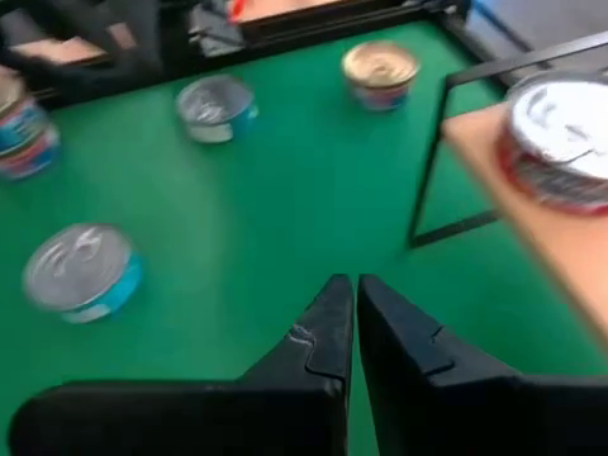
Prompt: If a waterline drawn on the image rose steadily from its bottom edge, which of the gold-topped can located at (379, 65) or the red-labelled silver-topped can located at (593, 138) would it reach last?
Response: The gold-topped can

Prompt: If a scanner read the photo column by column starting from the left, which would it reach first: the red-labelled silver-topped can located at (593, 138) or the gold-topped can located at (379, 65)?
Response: The gold-topped can

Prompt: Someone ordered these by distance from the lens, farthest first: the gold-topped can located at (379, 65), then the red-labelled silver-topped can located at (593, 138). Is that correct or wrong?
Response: Correct

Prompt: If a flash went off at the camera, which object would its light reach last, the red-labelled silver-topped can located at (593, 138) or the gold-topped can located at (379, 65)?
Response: The gold-topped can

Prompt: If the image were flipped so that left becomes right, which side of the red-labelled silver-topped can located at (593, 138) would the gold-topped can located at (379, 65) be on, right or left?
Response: Right

